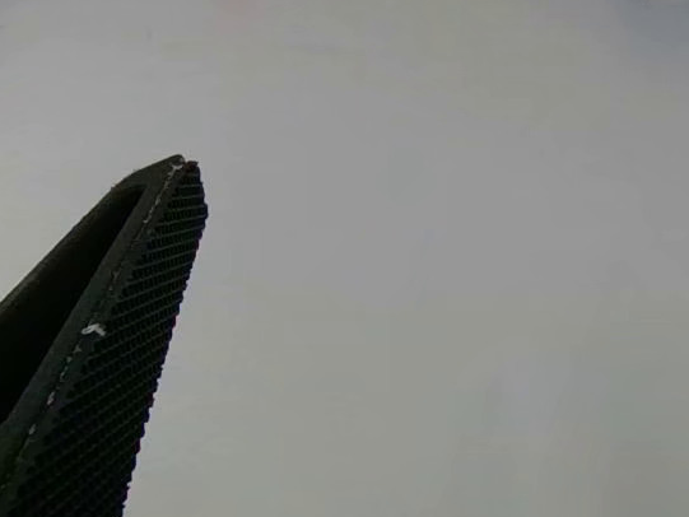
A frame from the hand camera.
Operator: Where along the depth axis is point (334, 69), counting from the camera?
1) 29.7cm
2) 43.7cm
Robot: 2) 43.7cm
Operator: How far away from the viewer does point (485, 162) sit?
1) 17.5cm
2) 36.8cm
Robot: 2) 36.8cm
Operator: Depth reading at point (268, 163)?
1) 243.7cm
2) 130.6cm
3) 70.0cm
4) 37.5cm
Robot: 4) 37.5cm
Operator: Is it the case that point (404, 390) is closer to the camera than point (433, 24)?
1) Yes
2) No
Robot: 1) Yes
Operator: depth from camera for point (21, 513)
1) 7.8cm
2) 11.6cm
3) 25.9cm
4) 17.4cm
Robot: 1) 7.8cm
